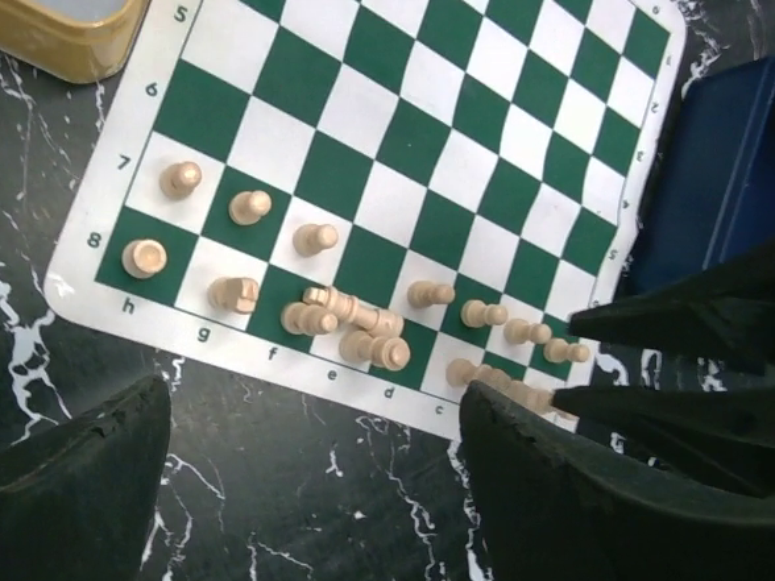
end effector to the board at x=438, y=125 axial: 0.21 meters.
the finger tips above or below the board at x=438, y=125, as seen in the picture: Below.
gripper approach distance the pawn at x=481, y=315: 0.13 meters.
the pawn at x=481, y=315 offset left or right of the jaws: 0.10 meters right.
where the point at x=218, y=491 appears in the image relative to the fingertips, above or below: Below.
